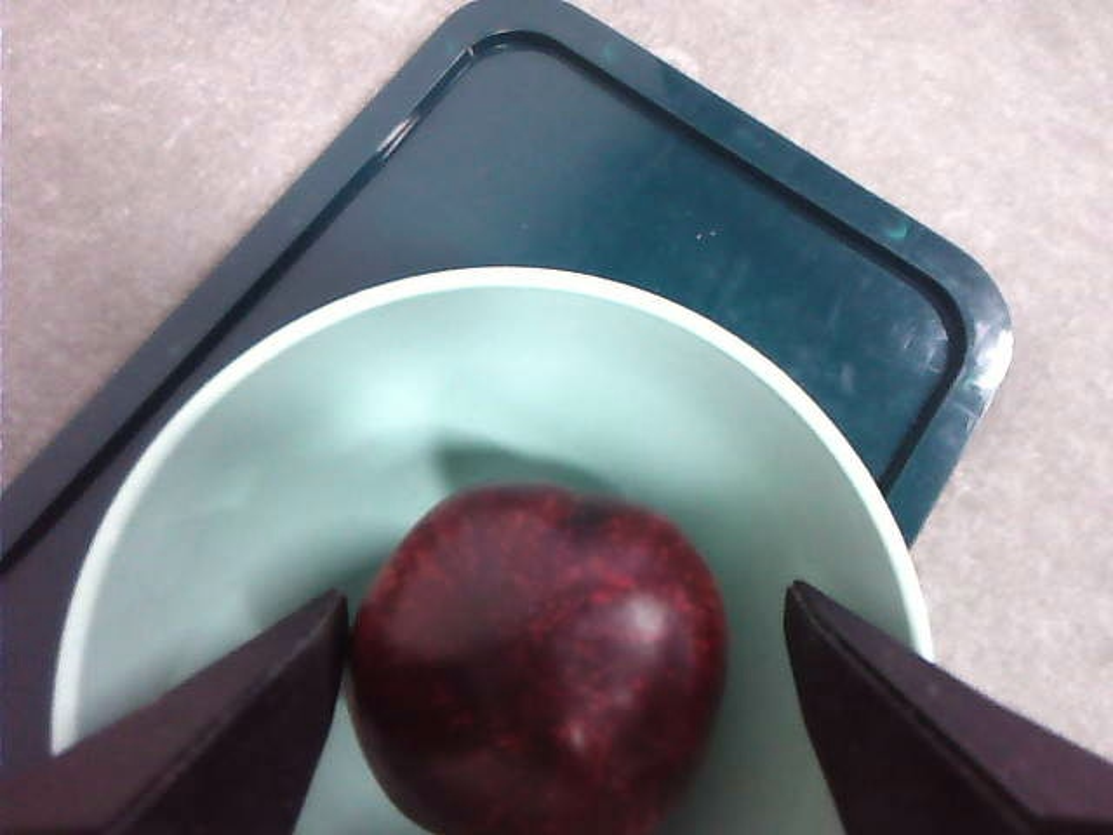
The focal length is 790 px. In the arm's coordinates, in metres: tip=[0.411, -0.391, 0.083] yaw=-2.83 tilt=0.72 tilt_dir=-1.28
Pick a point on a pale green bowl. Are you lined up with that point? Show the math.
Pale green bowl: at (228, 472)
Where the gripper would land if it went straight down: (576, 608)
Gap right in the image ≈ -0.056 m
Gap up in the image ≈ 0.022 m
Image right, in the arm's axes = (cos(yaw), sin(yaw)) = (cos(-2.83), sin(-2.83)) = (-0.952, -0.307)
Image up, in the arm's axes = (-sin(yaw), cos(yaw)) = (0.307, -0.952)
Move = gap right * image right + gap up * image up = -0.056 * (-0.952, -0.307) + 0.022 * (0.307, -0.952) = (0.060, -0.004) m
Target = tip + move = (0.411, -0.391) + (0.060, -0.004) = (0.471, -0.395) m
Distance to move = sqrt(0.060^2 + (-0.004)^2) = 0.060 m
Lined up (within 0.02 m)? 0.060 >= 0.02, so no
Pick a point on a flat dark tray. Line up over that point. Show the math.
Flat dark tray: at (835, 296)
Where the gripper would land if it went straight down: (576, 608)
Gap right in the image ≈ 0.065 m
Gap up in the image ≈ 0.081 m
Image right, in the arm's axes = (cos(yaw), sin(yaw)) = (cos(-2.83), sin(-2.83)) = (-0.952, -0.307)
Image up, in the arm's axes = (-sin(yaw), cos(yaw)) = (0.307, -0.952)
Move = gap right * image right + gap up * image up = 0.065 * (-0.952, -0.307) + 0.081 * (0.307, -0.952) = (-0.037, -0.097) m
Target = tip + move = (0.411, -0.391) + (-0.037, -0.097) = (0.374, -0.488) m
Distance to move = sqrt((-0.037)^2 + (-0.097)^2) = 0.104 m
Lined up before moving (within 0.02 m)? 0.104 >= 0.02, so no
